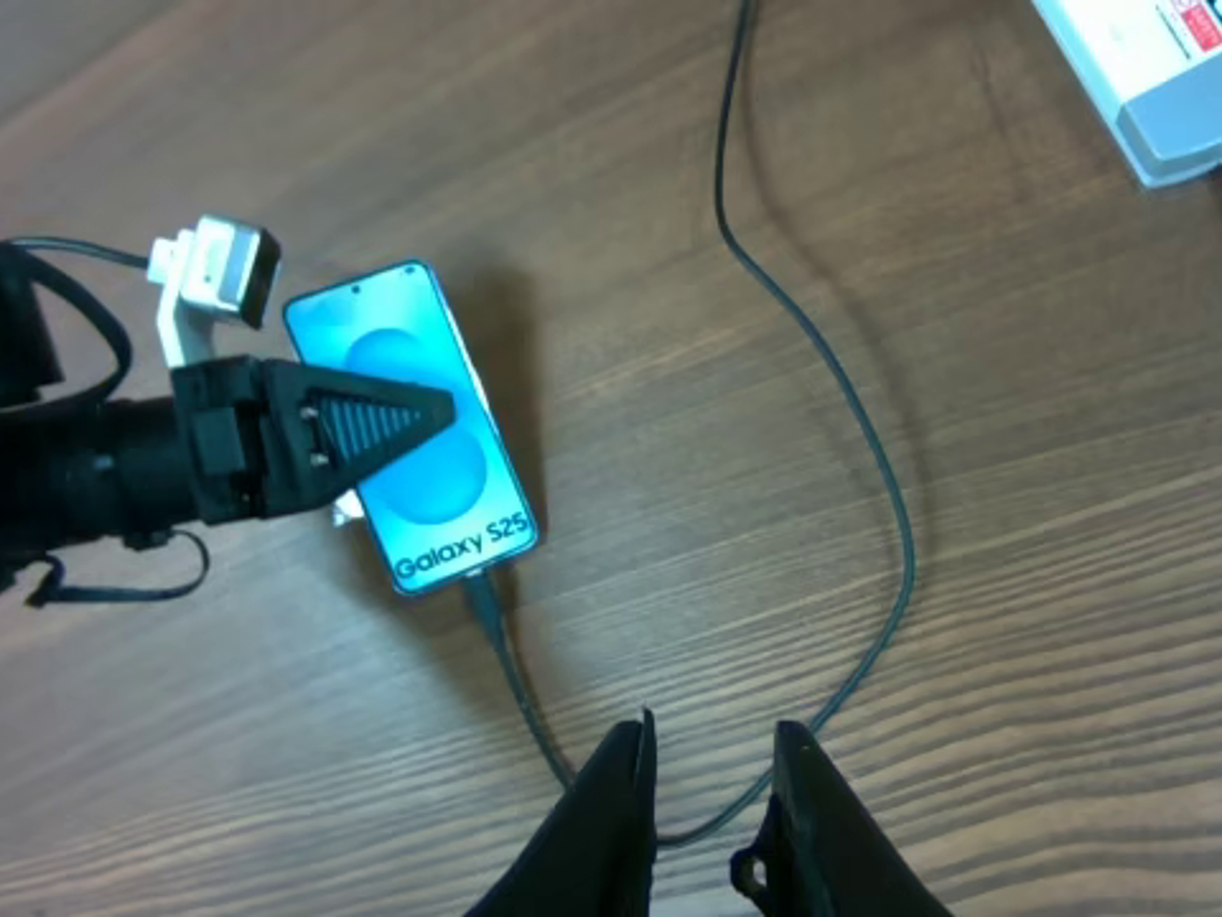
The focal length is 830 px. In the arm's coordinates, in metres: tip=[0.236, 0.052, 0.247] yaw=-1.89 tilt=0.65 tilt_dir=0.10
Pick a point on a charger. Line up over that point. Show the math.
Charger: at (1195, 67)
Spot straight below the gripper: (900, 637)
Gap right in the image ~ 0.119 m
Gap up in the image ~ 0.215 m
Image right, in the arm's axes = (cos(yaw), sin(yaw)) = (cos(-1.89), sin(-1.89)) = (-0.314, -0.949)
Image up, in the arm's axes = (-sin(yaw), cos(yaw)) = (0.949, -0.314)
Move = gap right * image right + gap up * image up = 0.119 * (-0.314, -0.949) + 0.215 * (0.949, -0.314) = (0.167, -0.180) m
New position = tip + move = (0.236, 0.052) + (0.167, -0.180) = (0.403, -0.128) m
Distance to move = sqrt(0.167**2 + (-0.180)**2) = 0.246 m
Already lined up (within 0.02 m)? 0.246 >= 0.02, so no
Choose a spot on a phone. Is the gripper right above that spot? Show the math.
Phone: at (370, 327)
Spot straight below the gripper: (900, 637)
Gap right in the image ~ -0.235 m
Gap up in the image ~ 0.139 m
Image right, in the arm's axes = (cos(yaw), sin(yaw)) = (cos(-1.89), sin(-1.89)) = (-0.314, -0.949)
Image up, in the arm's axes = (-sin(yaw), cos(yaw)) = (0.949, -0.314)
Move = gap right * image right + gap up * image up = -0.235 * (-0.314, -0.949) + 0.139 * (0.949, -0.314) = (0.206, 0.179) m
New position = tip + move = (0.236, 0.052) + (0.206, 0.179) = (0.442, 0.231) m
Distance to move = sqrt(0.206**2 + 0.179**2) = 0.273 m
Lined up (within 0.02 m)? 0.273 >= 0.02, so no
